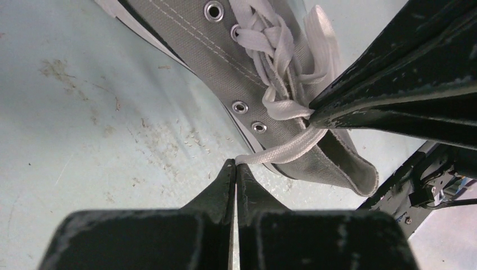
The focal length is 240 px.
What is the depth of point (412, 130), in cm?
10.4
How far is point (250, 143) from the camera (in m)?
0.188
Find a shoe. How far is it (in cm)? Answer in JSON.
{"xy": [265, 67], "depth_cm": 11.5}
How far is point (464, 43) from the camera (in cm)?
5.8
